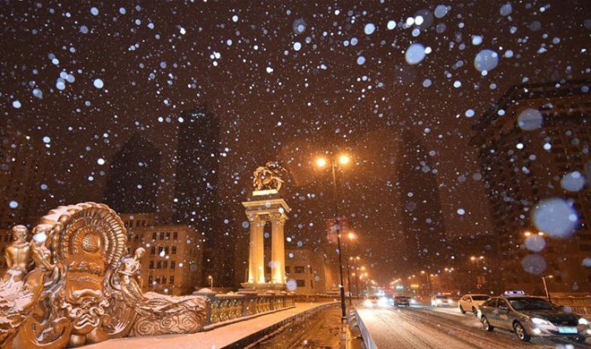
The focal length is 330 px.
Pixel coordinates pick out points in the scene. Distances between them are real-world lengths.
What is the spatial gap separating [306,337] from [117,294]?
5761 millimetres

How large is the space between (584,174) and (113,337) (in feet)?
319

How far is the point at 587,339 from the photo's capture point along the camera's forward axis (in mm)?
10414

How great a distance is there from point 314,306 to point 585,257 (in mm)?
67197

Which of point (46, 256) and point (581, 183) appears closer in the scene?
point (46, 256)

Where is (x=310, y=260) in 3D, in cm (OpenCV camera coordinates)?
(356, 2082, 7956)

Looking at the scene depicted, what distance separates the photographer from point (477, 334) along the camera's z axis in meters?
11.8

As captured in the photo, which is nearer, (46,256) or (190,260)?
(46,256)

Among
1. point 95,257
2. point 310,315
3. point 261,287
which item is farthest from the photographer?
point 261,287

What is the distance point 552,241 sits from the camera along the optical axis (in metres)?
70.2

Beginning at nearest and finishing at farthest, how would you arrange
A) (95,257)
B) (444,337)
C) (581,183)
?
(95,257), (444,337), (581,183)

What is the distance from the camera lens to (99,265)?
8656 mm

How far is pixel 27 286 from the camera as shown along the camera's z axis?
21.7 feet

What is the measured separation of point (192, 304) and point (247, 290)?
1439 centimetres

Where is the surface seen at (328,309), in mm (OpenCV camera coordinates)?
(3006, 12394, 30375)

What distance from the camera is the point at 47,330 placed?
6820 millimetres

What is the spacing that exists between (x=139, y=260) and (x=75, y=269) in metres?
1.88

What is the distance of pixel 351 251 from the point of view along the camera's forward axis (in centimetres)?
6700

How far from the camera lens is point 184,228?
252 ft

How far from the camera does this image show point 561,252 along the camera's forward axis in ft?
223

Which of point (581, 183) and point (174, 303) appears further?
point (581, 183)

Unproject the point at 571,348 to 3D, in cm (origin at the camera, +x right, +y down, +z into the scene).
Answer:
(726, 458, 868)

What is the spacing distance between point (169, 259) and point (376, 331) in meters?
70.3
